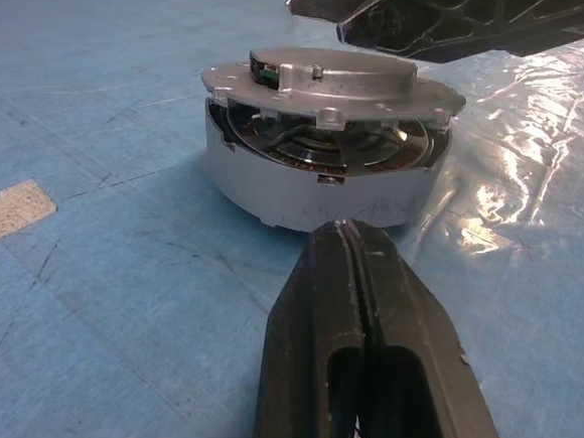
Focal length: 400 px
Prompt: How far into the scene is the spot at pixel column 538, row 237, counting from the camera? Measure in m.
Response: 0.163

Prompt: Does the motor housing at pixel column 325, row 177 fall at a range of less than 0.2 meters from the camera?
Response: yes

